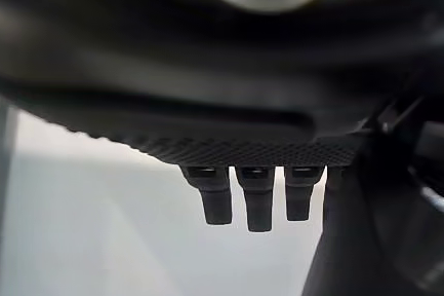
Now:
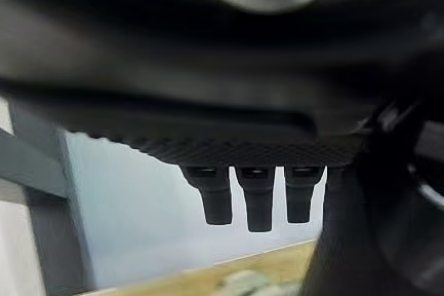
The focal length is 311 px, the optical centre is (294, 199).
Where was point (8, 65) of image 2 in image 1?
on the gripper
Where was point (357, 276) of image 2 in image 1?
on the gripper
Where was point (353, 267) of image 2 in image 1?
on the gripper
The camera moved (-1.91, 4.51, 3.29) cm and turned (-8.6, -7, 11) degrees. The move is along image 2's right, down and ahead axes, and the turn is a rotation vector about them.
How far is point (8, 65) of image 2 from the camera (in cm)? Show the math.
In image 1: it moves with the camera, so can't triangulate
Depth ≈ 4.4 cm
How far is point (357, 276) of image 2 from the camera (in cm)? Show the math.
In image 1: it moves with the camera, so can't triangulate
Depth ≈ 7.1 cm
